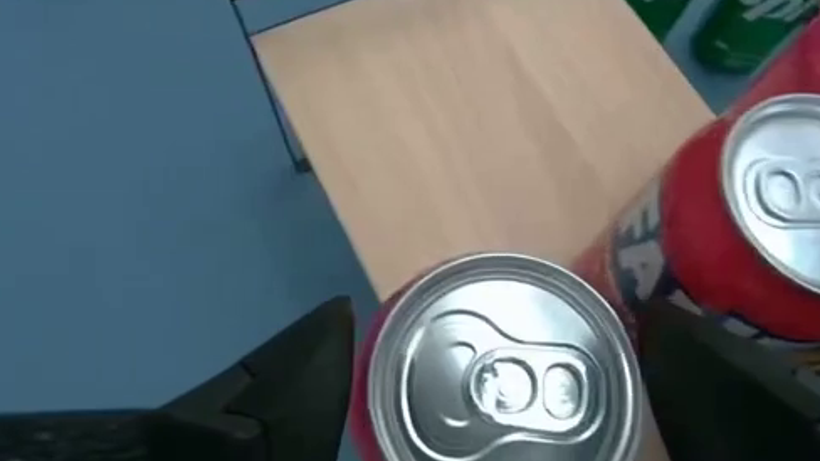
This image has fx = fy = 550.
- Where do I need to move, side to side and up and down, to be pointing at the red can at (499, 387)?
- 0.002m left and 0.003m down
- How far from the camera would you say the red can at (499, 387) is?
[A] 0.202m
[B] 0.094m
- [B] 0.094m
